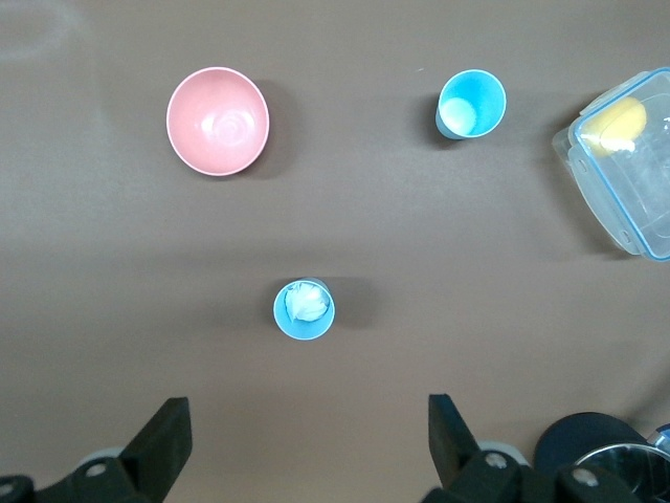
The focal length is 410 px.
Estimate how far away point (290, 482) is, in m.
0.62
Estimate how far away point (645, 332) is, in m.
0.56
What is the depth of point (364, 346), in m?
0.59
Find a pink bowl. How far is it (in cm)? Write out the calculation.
Position in the image: (218, 121)
Endpoints: (218, 67), (218, 175)
Span in pixels = 175 - 67 = 108 px
Physical span: about 13.6 cm
Distance from the camera = focal length * physical span / span in pixels = 410 * 13.6 / 108 = 51.6 cm
